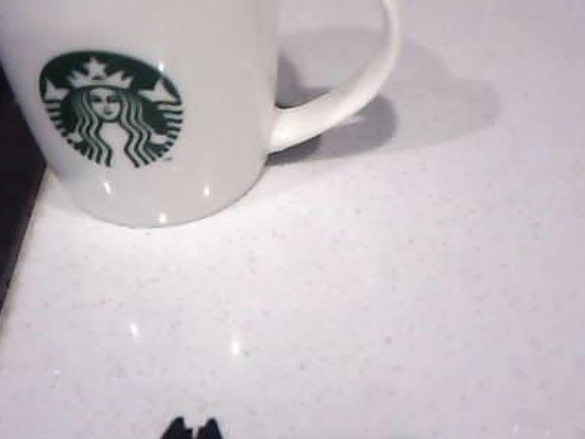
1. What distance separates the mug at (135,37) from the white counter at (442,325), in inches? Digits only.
4.4
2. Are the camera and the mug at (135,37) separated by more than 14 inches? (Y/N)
N
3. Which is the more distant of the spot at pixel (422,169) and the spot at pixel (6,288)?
spot at pixel (422,169)
